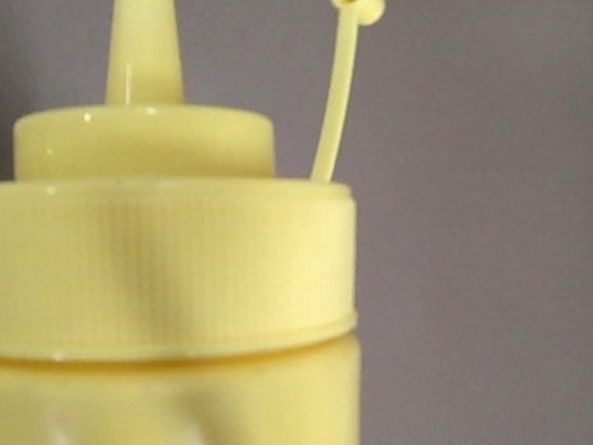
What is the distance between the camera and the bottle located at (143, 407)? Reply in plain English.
Relative to the camera, the bottle located at (143, 407) sits at a depth of 0.067 metres.
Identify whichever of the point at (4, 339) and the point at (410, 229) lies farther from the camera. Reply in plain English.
Of the point at (4, 339) and the point at (410, 229), the one with the larger depth is the point at (410, 229).
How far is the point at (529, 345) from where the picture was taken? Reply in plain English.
In this image, the depth of the point at (529, 345) is roughly 0.443 metres.
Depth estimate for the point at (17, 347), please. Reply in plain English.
Relative to the camera, the point at (17, 347) sits at a depth of 0.068 metres.
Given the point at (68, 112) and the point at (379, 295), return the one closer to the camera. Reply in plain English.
In this photo, of the point at (68, 112) and the point at (379, 295), the one closer to the camera is the point at (68, 112).
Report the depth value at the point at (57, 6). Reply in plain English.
The point at (57, 6) is at a depth of 0.332 metres.
